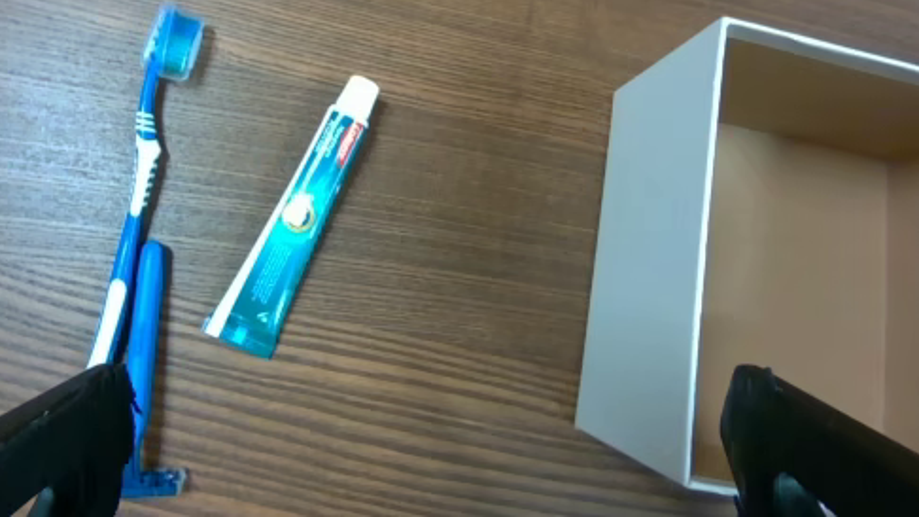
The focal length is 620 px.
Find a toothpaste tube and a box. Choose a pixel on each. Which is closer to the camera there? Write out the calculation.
Toothpaste tube: pixel (244, 324), depth ≈ 29.1 cm
Box: pixel (815, 250), depth ≈ 35.3 cm
Depths: 29.1 < 35.3
Answer: toothpaste tube
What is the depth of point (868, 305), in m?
0.35
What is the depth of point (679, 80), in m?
0.28
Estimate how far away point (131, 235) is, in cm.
28.8
